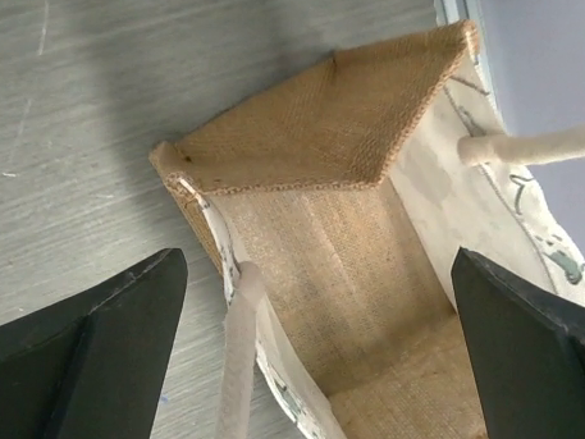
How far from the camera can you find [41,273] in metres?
0.300

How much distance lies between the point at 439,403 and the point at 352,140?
172 mm

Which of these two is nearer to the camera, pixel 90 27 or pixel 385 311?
pixel 90 27

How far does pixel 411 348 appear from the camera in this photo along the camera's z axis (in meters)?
0.361

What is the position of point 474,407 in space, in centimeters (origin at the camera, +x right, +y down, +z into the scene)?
(10.2, 10.5, 27.8)

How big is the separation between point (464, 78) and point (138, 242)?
21.2cm

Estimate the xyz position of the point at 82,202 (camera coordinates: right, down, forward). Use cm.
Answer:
(-12.1, -1.0, 29.7)

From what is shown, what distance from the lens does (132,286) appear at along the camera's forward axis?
0.113 m

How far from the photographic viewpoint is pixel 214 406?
0.346m

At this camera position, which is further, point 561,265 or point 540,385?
point 561,265

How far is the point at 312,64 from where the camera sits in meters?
0.314

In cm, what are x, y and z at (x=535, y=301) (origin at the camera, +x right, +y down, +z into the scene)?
(4.8, 1.6, 9.6)

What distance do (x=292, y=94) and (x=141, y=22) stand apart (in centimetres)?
9.4

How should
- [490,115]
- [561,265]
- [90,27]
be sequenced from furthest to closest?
[90,27], [561,265], [490,115]

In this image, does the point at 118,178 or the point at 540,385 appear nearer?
the point at 540,385

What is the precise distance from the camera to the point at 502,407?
0.349 ft

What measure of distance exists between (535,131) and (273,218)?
216mm

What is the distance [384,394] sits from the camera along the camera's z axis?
31.8cm

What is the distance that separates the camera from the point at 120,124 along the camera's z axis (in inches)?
11.54

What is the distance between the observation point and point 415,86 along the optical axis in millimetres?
188

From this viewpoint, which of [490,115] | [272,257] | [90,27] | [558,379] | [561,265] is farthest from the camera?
[272,257]

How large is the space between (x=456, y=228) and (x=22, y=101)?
10.16 inches

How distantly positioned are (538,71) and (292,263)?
225 millimetres
